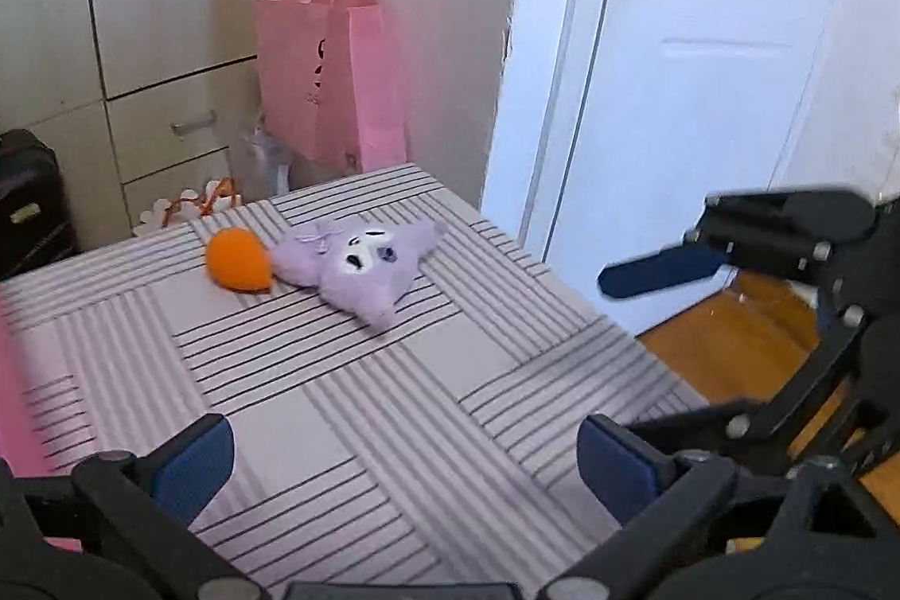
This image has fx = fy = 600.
Q: Would you mind estimating how wide the orange plush located at <239, 263> is? I need it in m. Answer in a sentence.
A: That'd be about 0.044 meters.
Q: Which one is less deep in the scene, the orange plush located at <239, 263> or the pink paper bag located at <327, 52>? Answer in a sentence.
A: The nearer one is the orange plush.
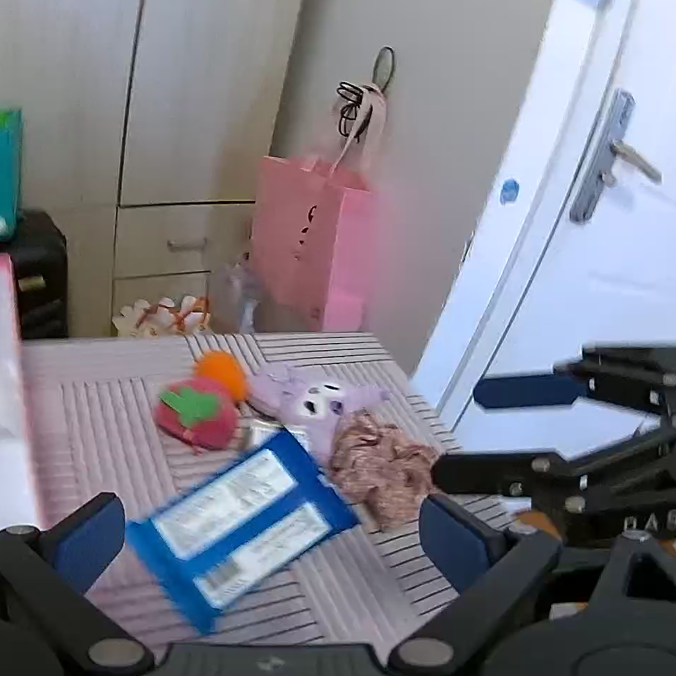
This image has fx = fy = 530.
Q: Would you mind estimating how wide the blue wipes pack is? I need it in m. Answer in a sentence.
A: That'd be about 0.071 meters.
Q: Which one is less deep in the scene, the plush toy located at <309, 401> or the blue wipes pack? Answer in a sentence.
A: The nearer one is the blue wipes pack.
